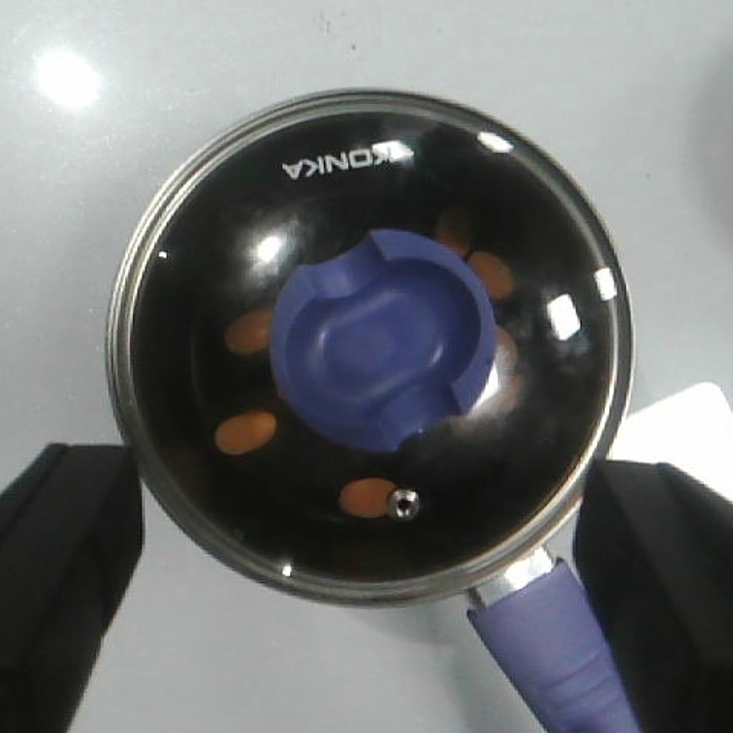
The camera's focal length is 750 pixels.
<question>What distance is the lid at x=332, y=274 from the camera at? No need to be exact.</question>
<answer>Its depth is about 20 cm.</answer>
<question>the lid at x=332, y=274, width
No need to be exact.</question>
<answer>About 17 cm across.</answer>
